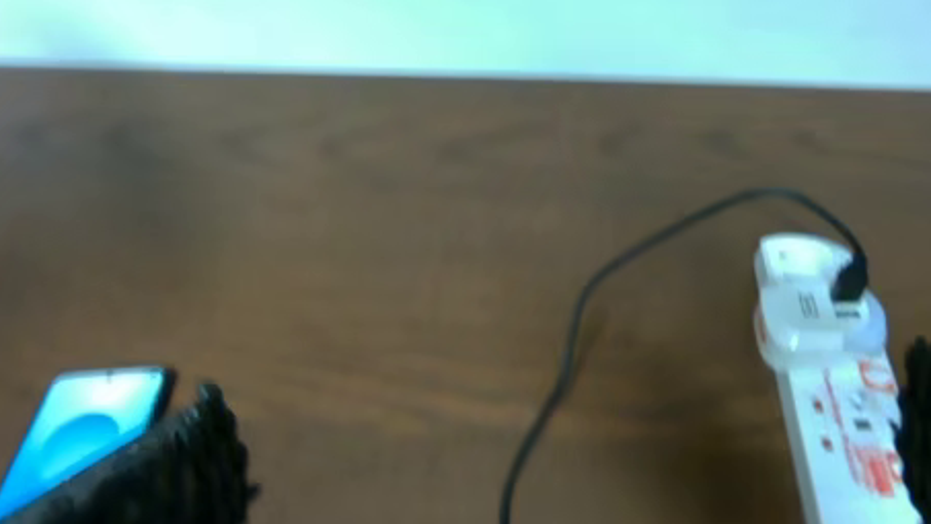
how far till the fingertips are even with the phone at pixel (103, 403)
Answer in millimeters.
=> 239 mm
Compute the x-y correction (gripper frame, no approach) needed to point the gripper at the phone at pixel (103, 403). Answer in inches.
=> Left by 10.7 in / down by 8.4 in
